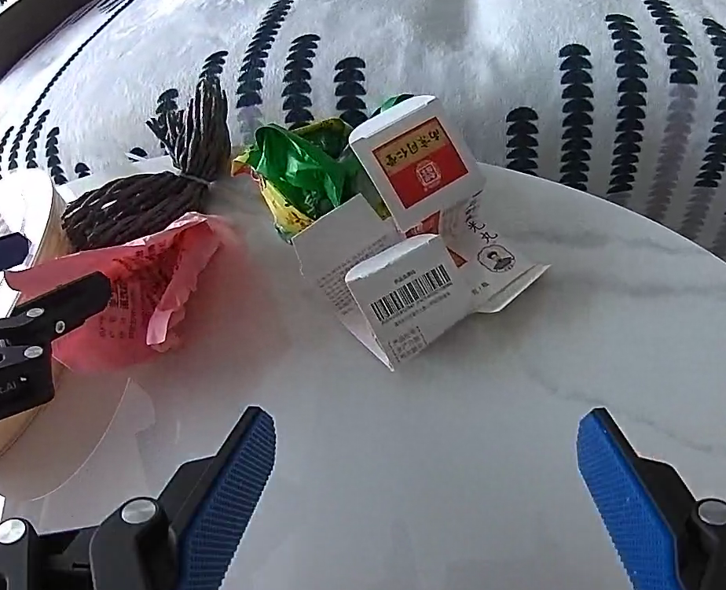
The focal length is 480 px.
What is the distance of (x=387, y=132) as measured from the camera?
0.21 meters

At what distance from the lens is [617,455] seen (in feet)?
0.29

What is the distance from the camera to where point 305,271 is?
0.22 m

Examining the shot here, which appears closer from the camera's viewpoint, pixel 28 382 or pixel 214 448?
pixel 28 382

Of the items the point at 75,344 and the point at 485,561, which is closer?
the point at 485,561

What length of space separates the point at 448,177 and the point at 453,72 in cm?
19.5

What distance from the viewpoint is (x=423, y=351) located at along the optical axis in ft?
0.73

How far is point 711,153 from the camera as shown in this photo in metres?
0.34

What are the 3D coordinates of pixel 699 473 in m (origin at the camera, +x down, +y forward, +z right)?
(0.076, 0.156, 0.138)

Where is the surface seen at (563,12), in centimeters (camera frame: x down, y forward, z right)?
(-24.6, 33.9, 16.6)

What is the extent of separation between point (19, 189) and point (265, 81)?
23.4 cm

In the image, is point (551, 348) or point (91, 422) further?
point (91, 422)

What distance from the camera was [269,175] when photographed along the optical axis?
22.2 centimetres

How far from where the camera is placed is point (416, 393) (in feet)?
0.70

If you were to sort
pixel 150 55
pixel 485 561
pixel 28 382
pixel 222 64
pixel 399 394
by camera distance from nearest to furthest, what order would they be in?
pixel 28 382 < pixel 485 561 < pixel 399 394 < pixel 222 64 < pixel 150 55

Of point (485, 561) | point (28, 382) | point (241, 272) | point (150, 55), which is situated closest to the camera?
point (28, 382)

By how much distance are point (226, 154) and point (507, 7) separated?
0.913ft

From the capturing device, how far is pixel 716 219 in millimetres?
399

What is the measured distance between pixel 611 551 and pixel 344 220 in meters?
0.18

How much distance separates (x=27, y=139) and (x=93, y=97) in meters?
0.13

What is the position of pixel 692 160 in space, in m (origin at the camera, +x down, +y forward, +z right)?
(-0.124, 0.350, 0.293)

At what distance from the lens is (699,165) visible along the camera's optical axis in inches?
13.90

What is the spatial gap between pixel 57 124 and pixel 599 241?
1.913 ft
